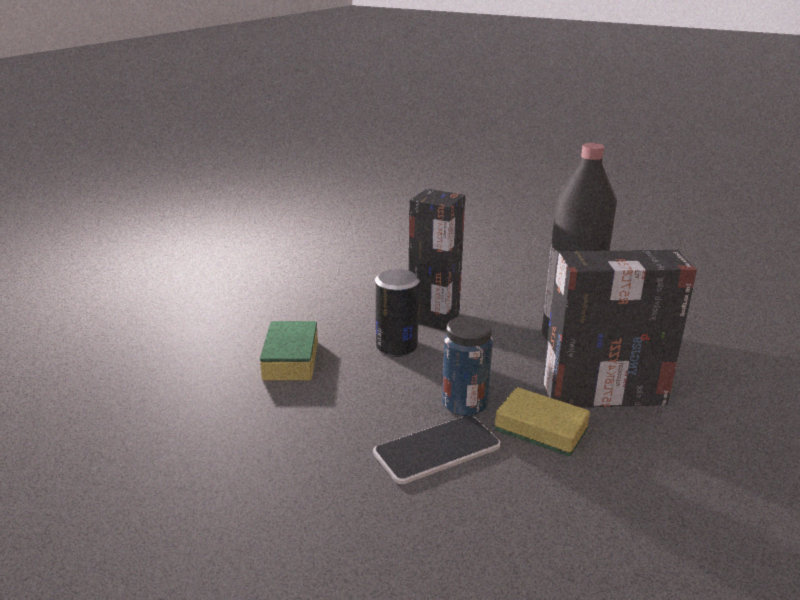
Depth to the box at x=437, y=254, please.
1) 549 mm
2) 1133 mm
2) 1133 mm
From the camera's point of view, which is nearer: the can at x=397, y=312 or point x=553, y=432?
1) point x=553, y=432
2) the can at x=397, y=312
1) point x=553, y=432
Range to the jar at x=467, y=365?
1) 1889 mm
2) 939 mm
2) 939 mm
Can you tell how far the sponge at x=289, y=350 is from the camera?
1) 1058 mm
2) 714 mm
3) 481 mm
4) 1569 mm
1) 1058 mm
